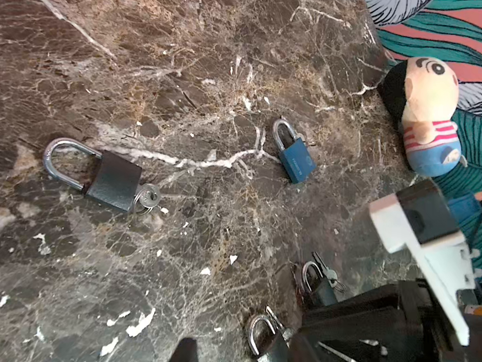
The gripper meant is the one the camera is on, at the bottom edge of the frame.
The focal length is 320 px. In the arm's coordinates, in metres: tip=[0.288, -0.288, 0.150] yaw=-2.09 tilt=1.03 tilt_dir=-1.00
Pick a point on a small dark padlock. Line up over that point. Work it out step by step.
Small dark padlock: at (114, 188)
Going straight down, the gripper lands at: (93, 335)
Gap right in the image ~ -0.005 m (measured in the arm's xy plane; from this camera angle, the point appears right of the landing spot)
Gap up in the image ~ 0.081 m
Image right, in the arm's axes = (cos(yaw), sin(yaw)) = (cos(-2.09), sin(-2.09)) = (-0.496, -0.868)
Image up, in the arm's axes = (-sin(yaw), cos(yaw)) = (0.868, -0.496)
Move = gap right * image right + gap up * image up = -0.005 * (-0.496, -0.868) + 0.081 * (0.868, -0.496) = (0.073, -0.036) m
Goal = tip + move = (0.288, -0.288) + (0.073, -0.036) = (0.361, -0.324) m
Distance to move = sqrt(0.073**2 + (-0.036)**2) = 0.081 m
Lined up already (within 0.02 m)? 0.081 >= 0.02, so no
